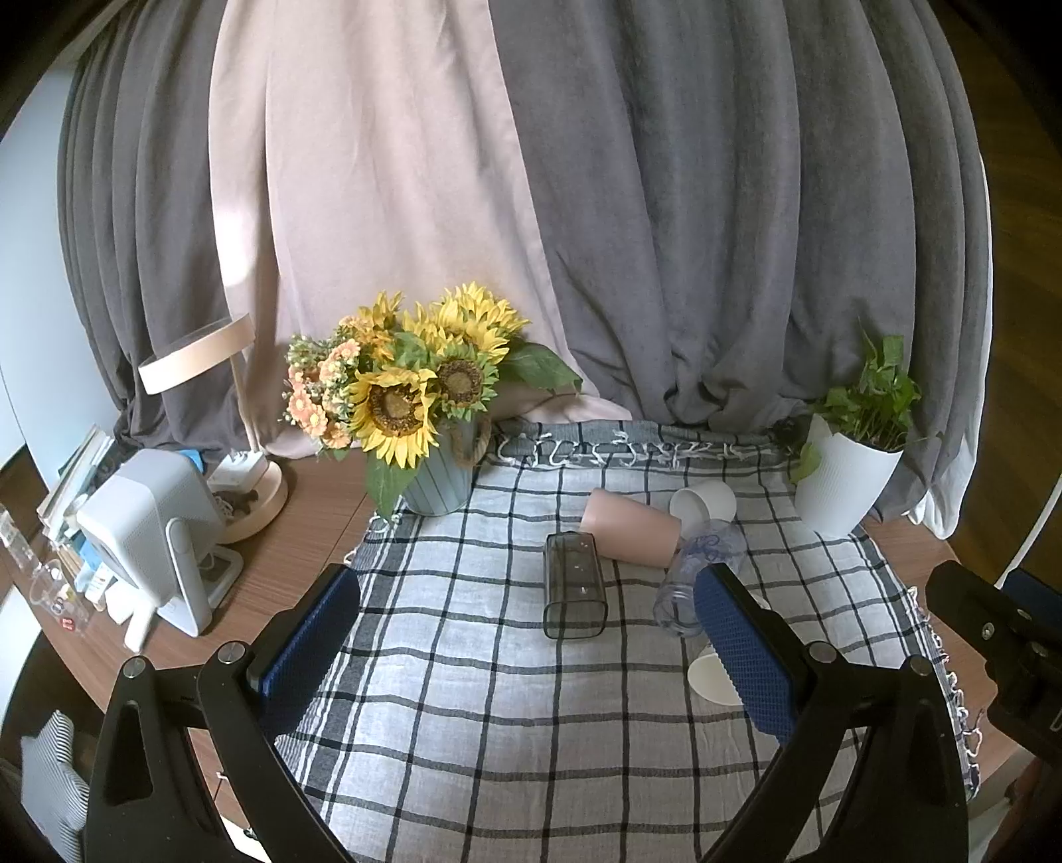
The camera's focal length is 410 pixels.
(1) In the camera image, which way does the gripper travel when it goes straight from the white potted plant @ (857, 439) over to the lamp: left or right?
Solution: left
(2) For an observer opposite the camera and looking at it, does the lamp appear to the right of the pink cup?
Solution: yes
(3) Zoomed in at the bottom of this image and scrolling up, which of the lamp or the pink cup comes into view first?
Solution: the pink cup
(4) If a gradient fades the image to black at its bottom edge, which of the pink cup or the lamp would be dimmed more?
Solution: the pink cup
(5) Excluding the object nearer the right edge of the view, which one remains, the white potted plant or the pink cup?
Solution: the pink cup
